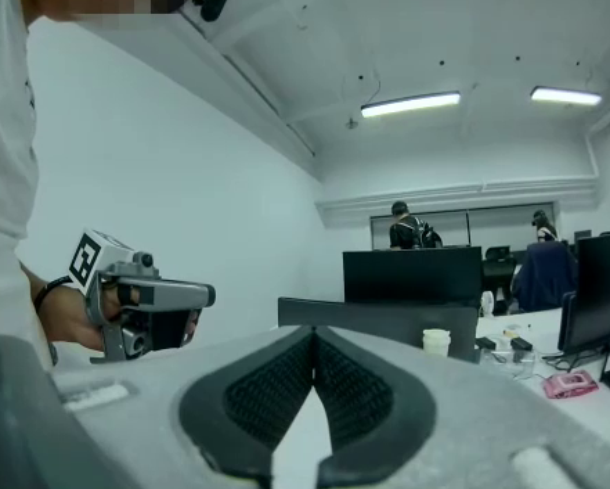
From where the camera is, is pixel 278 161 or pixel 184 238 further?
pixel 278 161

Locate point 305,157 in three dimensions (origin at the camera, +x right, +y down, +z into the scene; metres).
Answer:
(-0.012, -1.669, 3.766)

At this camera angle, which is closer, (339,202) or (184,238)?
(184,238)

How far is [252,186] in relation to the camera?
2238 mm

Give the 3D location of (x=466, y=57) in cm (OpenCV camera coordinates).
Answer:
(204.3, -231.3, 155.6)

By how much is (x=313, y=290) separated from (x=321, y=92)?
3181mm

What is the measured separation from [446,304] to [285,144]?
3159 millimetres

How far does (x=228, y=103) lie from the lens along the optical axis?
6.642ft

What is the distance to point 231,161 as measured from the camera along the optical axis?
194.4 centimetres

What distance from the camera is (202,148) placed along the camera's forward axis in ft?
5.291

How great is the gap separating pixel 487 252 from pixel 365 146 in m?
2.904

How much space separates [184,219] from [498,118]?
190.68 inches

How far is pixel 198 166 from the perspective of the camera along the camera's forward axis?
5.196ft

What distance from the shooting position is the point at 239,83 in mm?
2068

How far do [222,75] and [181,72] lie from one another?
2.010ft

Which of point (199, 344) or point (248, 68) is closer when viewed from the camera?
point (199, 344)

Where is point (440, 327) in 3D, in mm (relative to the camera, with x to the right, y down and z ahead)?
(493, 320, 668)

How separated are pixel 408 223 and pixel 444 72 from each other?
2239 mm

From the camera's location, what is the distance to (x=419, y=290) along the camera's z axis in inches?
33.69

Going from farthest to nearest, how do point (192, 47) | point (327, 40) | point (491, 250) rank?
point (491, 250), point (327, 40), point (192, 47)

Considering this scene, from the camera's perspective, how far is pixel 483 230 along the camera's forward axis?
10.193 ft

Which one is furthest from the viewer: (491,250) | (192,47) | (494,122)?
(494,122)

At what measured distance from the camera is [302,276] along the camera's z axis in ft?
10.491
